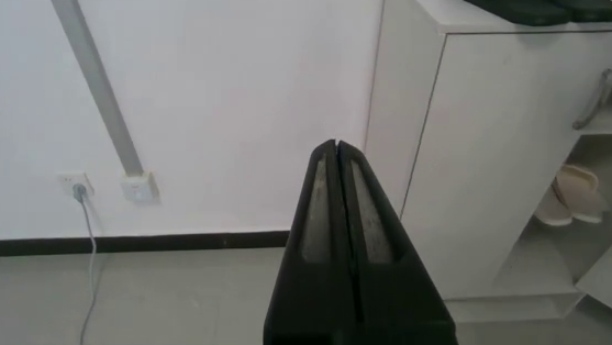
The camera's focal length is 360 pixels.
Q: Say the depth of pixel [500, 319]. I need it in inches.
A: 28.8 in
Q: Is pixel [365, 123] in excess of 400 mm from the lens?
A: Yes
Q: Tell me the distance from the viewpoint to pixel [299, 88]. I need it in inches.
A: 23.1 in
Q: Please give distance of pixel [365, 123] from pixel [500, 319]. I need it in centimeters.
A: 49.5 cm
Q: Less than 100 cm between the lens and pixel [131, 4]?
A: Yes
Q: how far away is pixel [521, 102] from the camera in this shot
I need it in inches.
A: 14.8 in
